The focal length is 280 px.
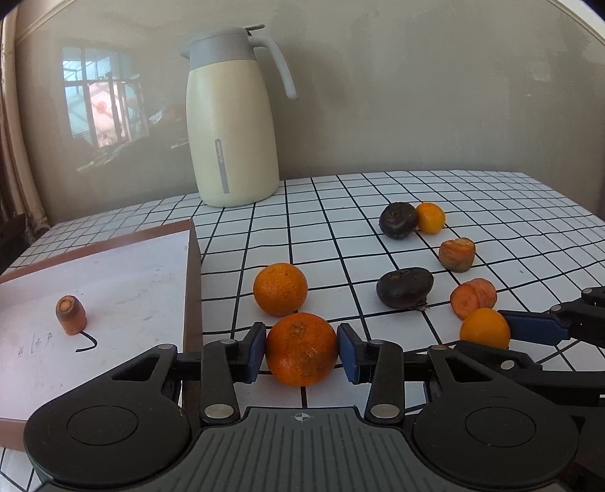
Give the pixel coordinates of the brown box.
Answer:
(191, 288)

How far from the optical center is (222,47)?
11.60 inches

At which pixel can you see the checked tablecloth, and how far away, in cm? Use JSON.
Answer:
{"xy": [492, 204], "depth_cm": 35.5}

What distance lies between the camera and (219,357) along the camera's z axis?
0.090 meters

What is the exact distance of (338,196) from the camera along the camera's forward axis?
1.355 feet

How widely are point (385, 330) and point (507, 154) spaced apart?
0.628m

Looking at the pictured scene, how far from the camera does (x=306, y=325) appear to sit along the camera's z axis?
14.4 centimetres

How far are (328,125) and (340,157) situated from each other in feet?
0.224

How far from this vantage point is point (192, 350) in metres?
0.145

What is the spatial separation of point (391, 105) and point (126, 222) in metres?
0.531

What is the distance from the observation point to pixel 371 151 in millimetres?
514

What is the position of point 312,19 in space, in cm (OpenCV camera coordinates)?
(2.0, -43.7, 37.3)

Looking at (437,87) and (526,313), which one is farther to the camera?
(437,87)

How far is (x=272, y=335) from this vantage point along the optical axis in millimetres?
145

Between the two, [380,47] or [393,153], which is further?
[393,153]

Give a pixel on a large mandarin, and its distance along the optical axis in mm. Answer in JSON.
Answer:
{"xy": [301, 349], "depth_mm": 134}

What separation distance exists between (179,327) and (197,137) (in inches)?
11.09

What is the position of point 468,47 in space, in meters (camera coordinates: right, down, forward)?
(0.354, -0.452, 0.388)

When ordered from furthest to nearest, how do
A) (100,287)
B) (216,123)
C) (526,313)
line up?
(216,123), (100,287), (526,313)

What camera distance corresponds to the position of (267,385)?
15.9 centimetres

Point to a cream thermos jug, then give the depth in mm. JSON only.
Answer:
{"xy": [233, 121], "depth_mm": 346}
